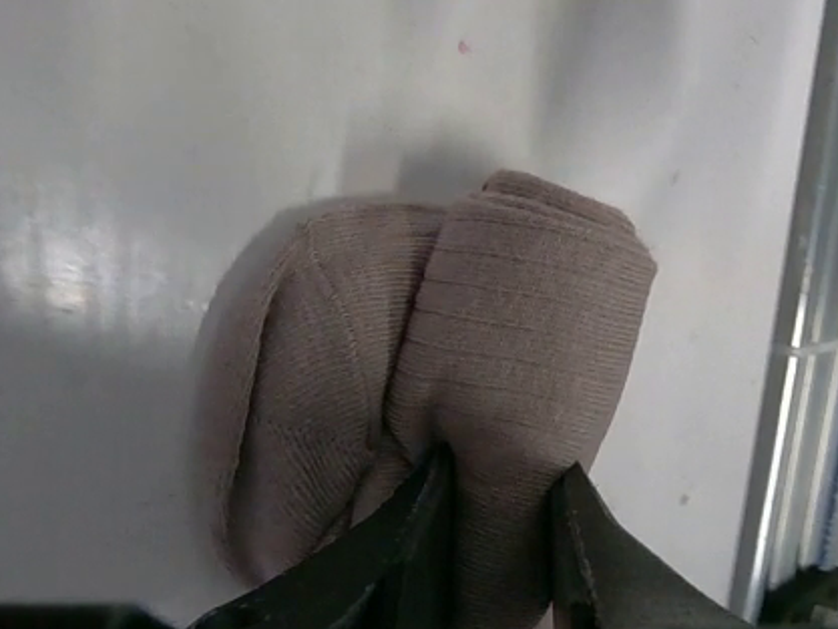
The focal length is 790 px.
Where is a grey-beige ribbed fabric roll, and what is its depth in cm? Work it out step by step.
Pixel: (469, 324)
Opposite edges: (206, 343), (595, 450)
Apparent size = sqrt((595 - 206)**2 + (450 - 343)**2) = 403 px
True size ~ 6.7 cm
Distance from the camera = focal length * true size / apparent size = 790 * 6.7 / 403 = 13.1 cm
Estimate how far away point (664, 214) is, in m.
0.214
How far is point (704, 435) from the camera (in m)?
0.259
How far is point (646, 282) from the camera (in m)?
0.141
